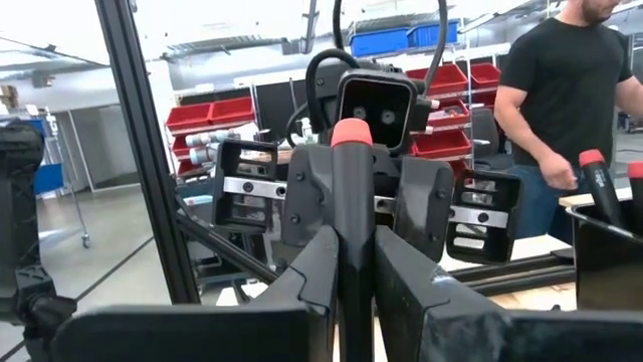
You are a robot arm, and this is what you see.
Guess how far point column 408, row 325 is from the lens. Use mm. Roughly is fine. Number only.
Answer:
68
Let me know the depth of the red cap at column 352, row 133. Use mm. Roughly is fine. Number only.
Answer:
109
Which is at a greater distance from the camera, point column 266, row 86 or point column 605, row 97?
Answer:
point column 266, row 86
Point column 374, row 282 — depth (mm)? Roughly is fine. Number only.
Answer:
91
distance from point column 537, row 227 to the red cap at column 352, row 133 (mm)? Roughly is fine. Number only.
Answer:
1331
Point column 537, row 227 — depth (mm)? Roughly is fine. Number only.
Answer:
1177
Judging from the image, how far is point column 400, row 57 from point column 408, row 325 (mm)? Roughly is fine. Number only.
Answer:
3702
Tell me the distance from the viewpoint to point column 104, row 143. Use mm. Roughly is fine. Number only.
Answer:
4736
